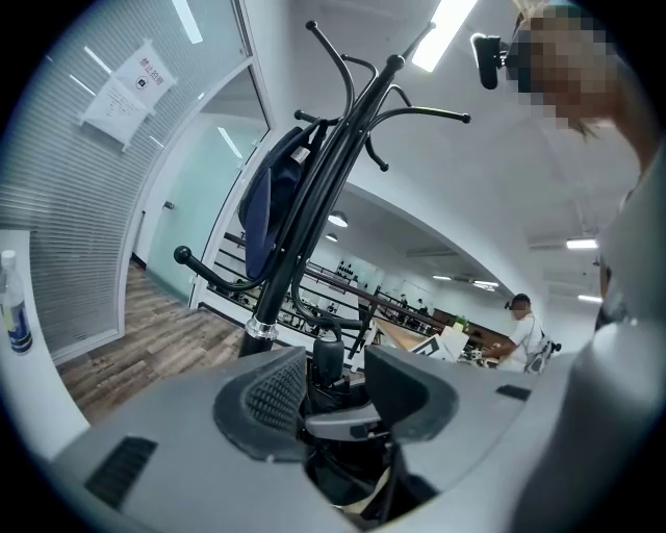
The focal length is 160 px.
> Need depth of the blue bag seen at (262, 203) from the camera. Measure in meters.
It's about 0.17 m away.
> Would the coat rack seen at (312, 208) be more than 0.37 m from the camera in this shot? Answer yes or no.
no
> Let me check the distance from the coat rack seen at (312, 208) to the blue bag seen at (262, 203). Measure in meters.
Estimated: 0.07 m.
